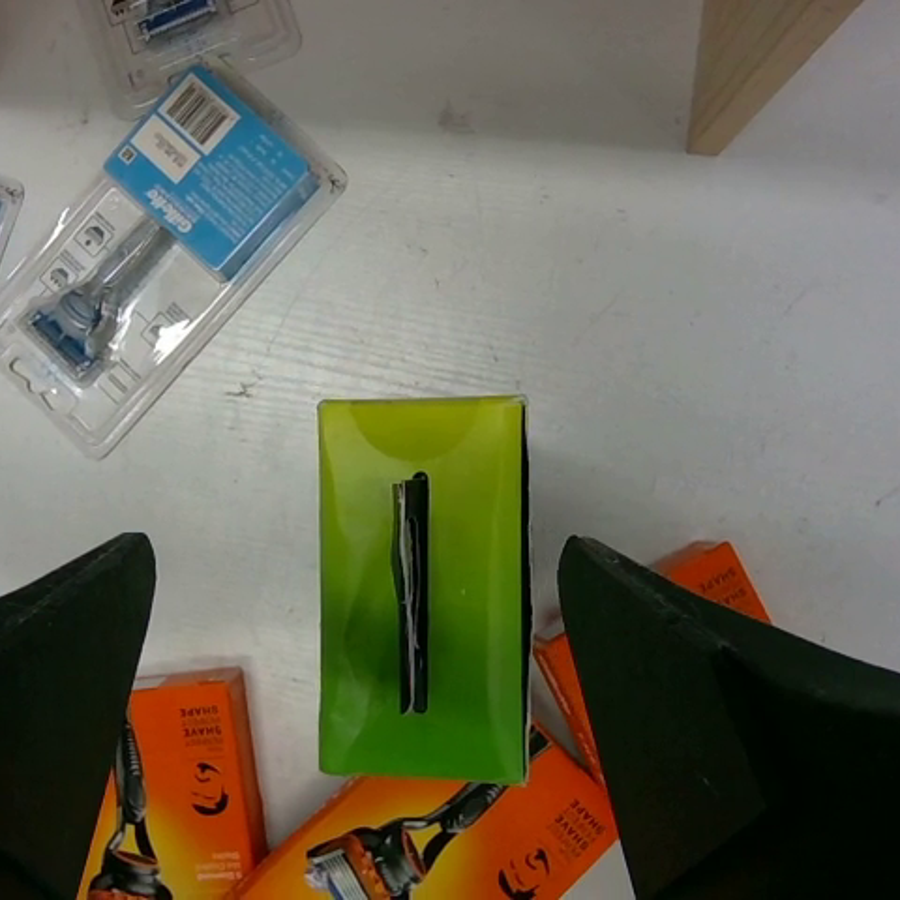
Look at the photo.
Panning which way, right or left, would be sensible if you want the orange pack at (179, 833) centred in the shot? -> left
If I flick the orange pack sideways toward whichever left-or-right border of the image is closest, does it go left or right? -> left
